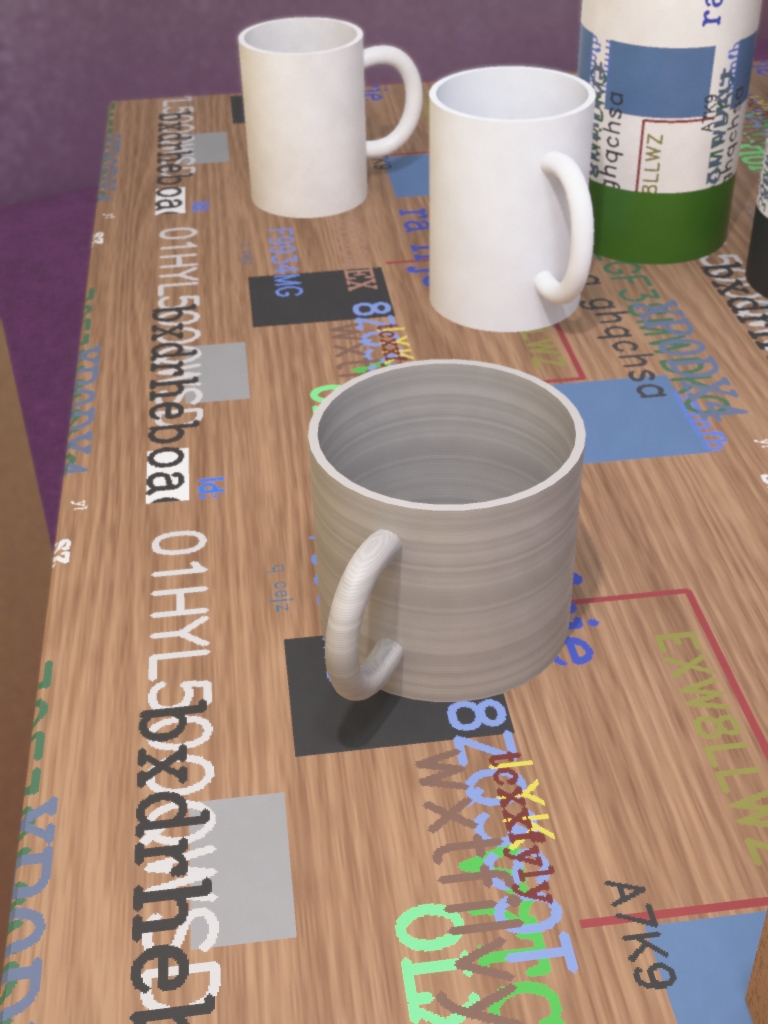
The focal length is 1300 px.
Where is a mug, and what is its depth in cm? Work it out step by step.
Position in the image: (510, 196)
Opposite edges: (511, 331), (513, 66)
Size in the image = sqrt((513 - 511)**2 + (331 - 66)**2) = 265 px
Physical size ~ 12.9 cm
Distance = focal length * physical size / size in the image = 1300 * 12.9 / 265 = 63.3 cm
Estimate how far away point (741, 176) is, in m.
0.781
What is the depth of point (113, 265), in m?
0.700
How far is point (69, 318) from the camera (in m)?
2.604
